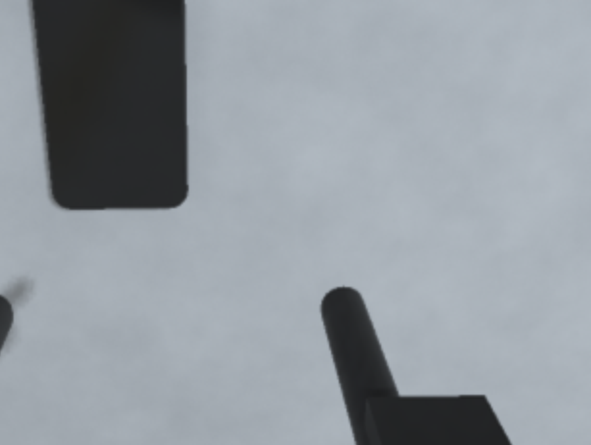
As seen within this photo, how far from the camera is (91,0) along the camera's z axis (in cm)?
33.9

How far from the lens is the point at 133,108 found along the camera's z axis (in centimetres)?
36.7

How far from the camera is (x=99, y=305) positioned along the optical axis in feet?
1.400

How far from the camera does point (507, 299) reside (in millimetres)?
465

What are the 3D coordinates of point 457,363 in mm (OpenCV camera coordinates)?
(103, 91, 482)

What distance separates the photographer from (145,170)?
1.257ft

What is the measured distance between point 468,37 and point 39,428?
1.187ft

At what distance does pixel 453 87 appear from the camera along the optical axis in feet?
1.301

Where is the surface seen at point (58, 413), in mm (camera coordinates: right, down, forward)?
(-158, 127, 459)

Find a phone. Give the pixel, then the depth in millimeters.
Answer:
(112, 54), 353 millimeters

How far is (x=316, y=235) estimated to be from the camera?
1.397 ft

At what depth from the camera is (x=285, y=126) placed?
0.392 m
